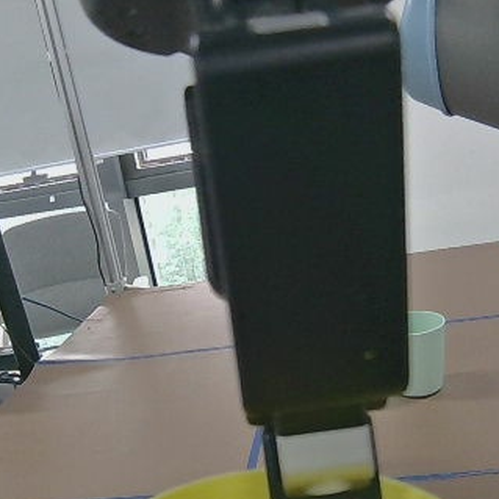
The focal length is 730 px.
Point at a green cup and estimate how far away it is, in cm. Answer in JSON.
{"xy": [427, 327], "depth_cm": 86.4}
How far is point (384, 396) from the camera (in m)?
0.121
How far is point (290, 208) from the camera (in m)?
0.107
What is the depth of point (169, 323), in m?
1.270
